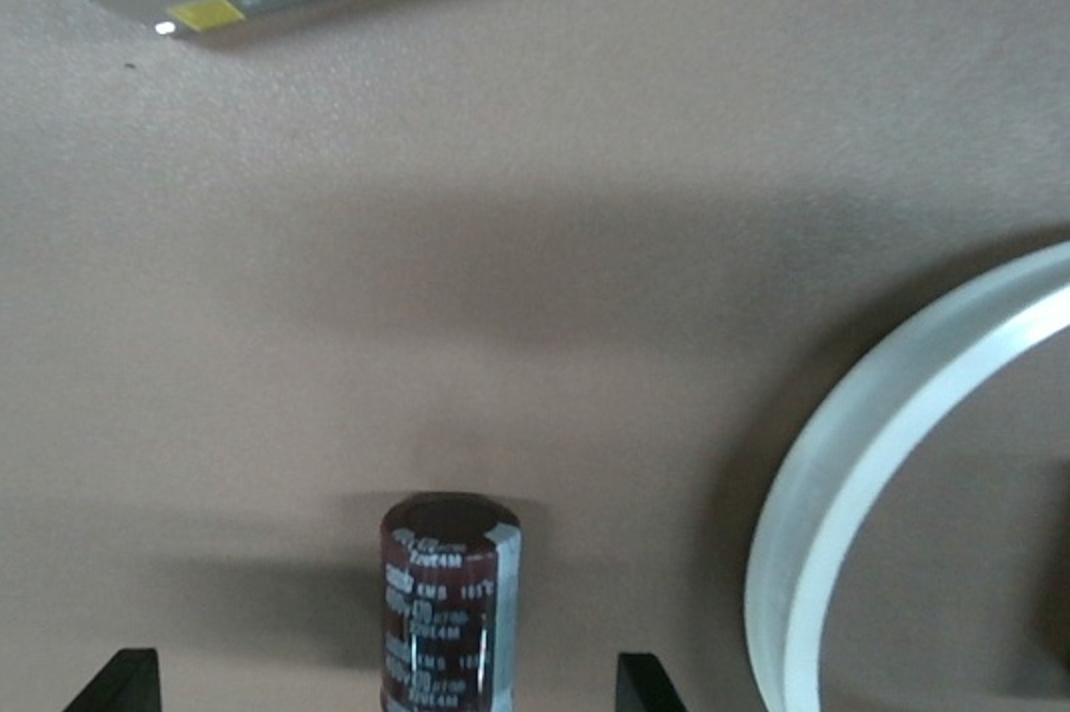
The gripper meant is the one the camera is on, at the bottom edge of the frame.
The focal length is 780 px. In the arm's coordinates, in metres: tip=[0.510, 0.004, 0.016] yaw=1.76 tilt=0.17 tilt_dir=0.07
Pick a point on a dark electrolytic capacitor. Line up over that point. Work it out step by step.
Dark electrolytic capacitor: at (451, 545)
Where the gripper would land: (388, 690)
Gap right in the image ≈ 0.014 m
Gap up in the image ≈ 0.035 m
Image right, in the arm's axes = (cos(yaw), sin(yaw)) = (cos(1.76), sin(1.76)) = (-0.188, 0.982)
Image up, in the arm's axes = (-sin(yaw), cos(yaw)) = (-0.982, -0.188)
Move = gap right · image right + gap up · image up = 0.014 · (-0.188, 0.982) + 0.035 · (-0.982, -0.188) = (-0.037, 0.007) m
Target = tip + move = (0.510, 0.004) + (-0.037, 0.007) = (0.473, 0.011) m
Distance to move = √((-0.037)² + 0.007²) = 0.038 m
Lined up to begin with (within 0.02 m)? 0.038 ≥ 0.02, so no
